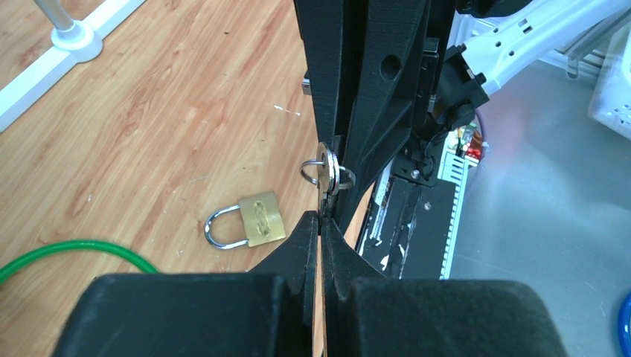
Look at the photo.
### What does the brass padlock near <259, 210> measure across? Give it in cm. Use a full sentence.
The breadth of the brass padlock near <259, 210> is about 5.8 centimetres.

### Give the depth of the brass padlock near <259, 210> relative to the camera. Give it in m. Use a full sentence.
The distance between the lens and the brass padlock near <259, 210> is 0.424 metres.

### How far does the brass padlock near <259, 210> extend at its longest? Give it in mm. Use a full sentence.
Measured along its longest side, the brass padlock near <259, 210> is about 100 millimetres.

